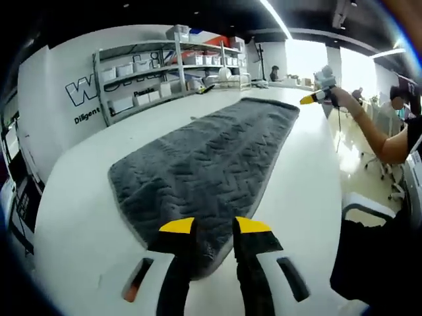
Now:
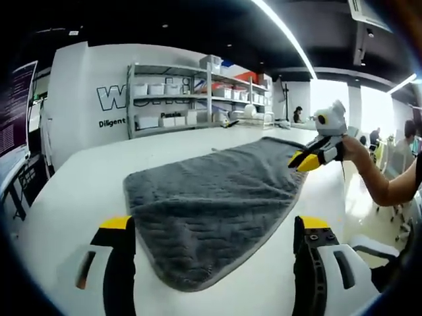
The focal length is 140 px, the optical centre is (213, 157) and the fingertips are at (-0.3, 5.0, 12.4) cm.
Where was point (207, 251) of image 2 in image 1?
[202, 232]
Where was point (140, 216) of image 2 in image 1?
[130, 208]
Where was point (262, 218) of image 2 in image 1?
[246, 183]
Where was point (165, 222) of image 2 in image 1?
[154, 209]
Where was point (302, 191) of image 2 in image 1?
[282, 149]
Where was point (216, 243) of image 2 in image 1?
[209, 221]
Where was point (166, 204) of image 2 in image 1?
[151, 188]
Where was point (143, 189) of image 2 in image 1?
[127, 177]
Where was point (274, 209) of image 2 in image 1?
[257, 172]
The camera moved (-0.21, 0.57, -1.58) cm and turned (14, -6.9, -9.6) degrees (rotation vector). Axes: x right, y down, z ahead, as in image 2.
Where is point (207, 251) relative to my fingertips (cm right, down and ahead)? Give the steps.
In image 1: (202, 232)
Lens distortion: too large to triangulate
Depth ≈ 13.0 cm
Right of the camera ≈ -0.7 cm
Down from the camera ≈ 10.4 cm
From the fingertips = (right, down, depth) - fingertips = (-0.7, 10.4, 13.0) - (-0.3, 5.0, 12.4) = (-0.4, 5.4, 0.6) cm
Between the fingers? no
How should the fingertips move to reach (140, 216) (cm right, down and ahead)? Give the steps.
In image 1: (130, 208)
Lens distortion: too large to triangulate
Depth ≈ 17.7 cm
Right of the camera ≈ -11.1 cm
Down from the camera ≈ 8.9 cm
From the fingertips = (right, down, depth) - fingertips = (-11.1, 8.9, 17.7) - (-0.3, 5.0, 12.4) = (-10.8, 3.9, 5.3) cm
Between the fingers? no
